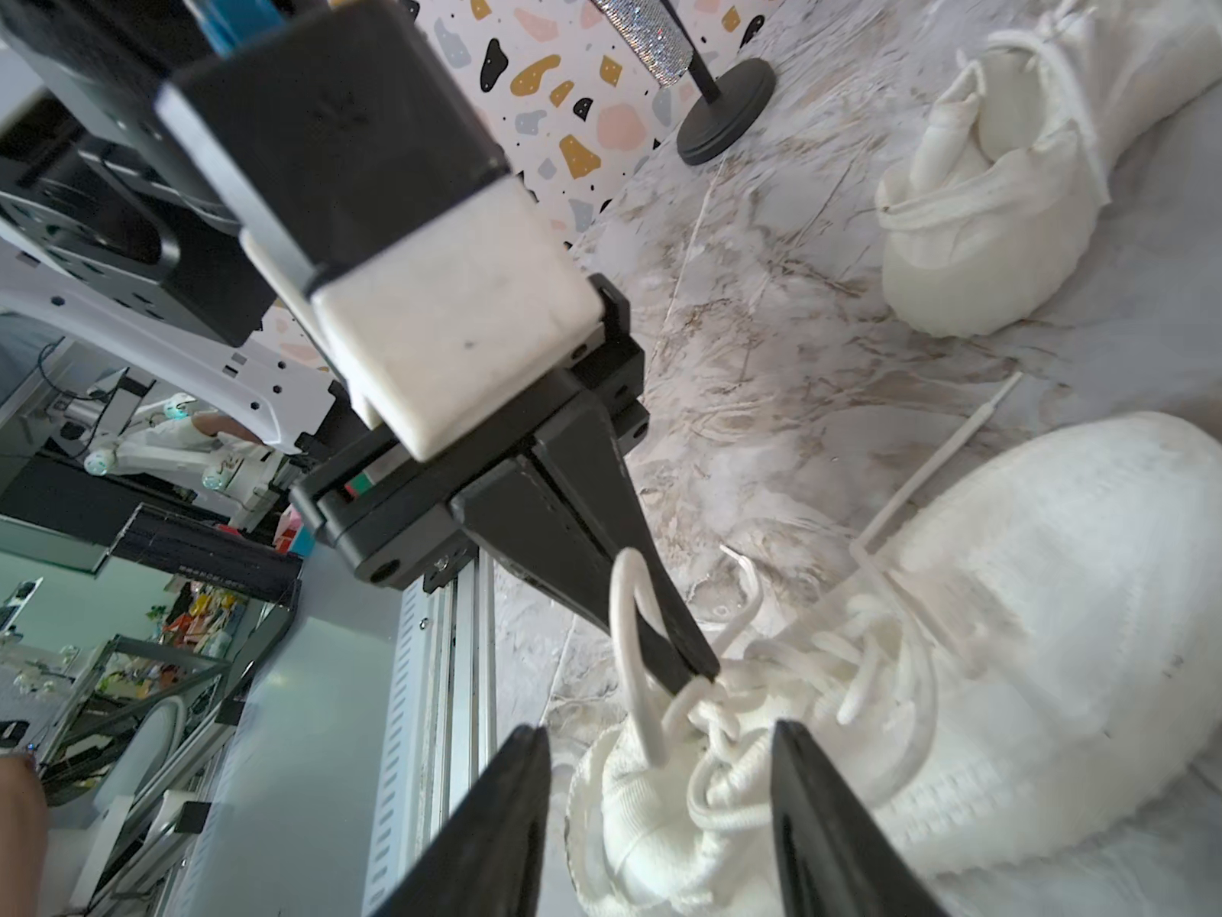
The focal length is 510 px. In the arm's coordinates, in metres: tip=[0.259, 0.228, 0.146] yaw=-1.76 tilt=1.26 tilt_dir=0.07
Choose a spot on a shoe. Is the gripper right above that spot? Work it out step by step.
Shoe: at (988, 208)
Spot straight below the gripper: (904, 829)
Gap right in the picture ~ 0.104 m
Gap up in the picture ~ 0.170 m
Picture right, in the arm's axes = (cos(yaw), sin(yaw)) = (cos(-1.76), sin(-1.76)) = (-0.188, -0.982)
Picture up, in the arm's axes = (-sin(yaw), cos(yaw)) = (0.982, -0.188)
Move = gap right * picture right + gap up * picture up = 0.104 * (-0.188, -0.982) + 0.170 * (0.982, -0.188) = (0.147, -0.134) m
Goal = tip + move = (0.259, 0.228) + (0.147, -0.134) = (0.406, 0.094) m
Length of the move = sqrt(0.147**2 + (-0.134)**2) = 0.199 m
Lined up (within 0.02 m)? 0.199 >= 0.02, so no
